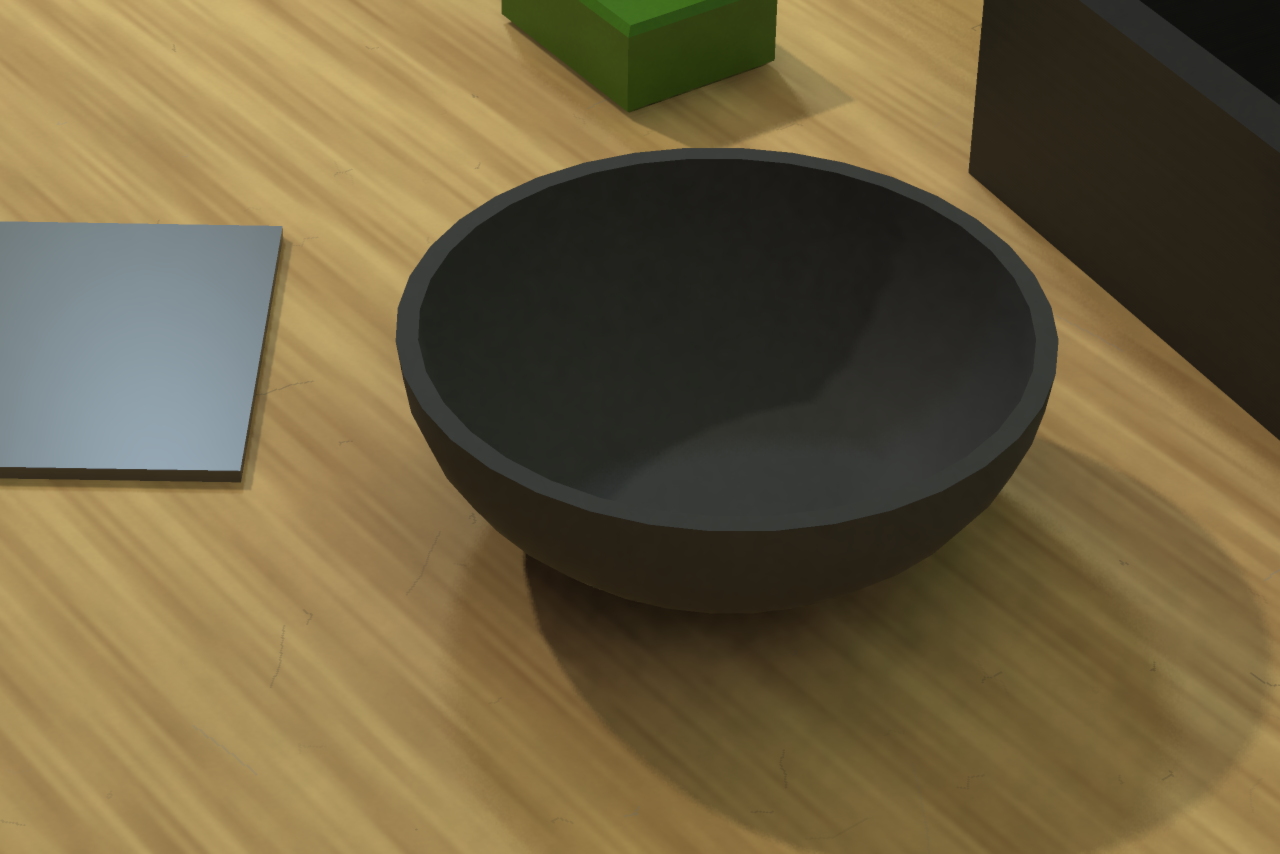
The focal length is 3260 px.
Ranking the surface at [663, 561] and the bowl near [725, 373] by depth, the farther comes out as the bowl near [725, 373].
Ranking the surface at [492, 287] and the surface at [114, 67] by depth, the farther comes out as the surface at [114, 67].
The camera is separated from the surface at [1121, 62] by 47.7 cm.
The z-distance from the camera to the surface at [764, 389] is 47.0 cm.
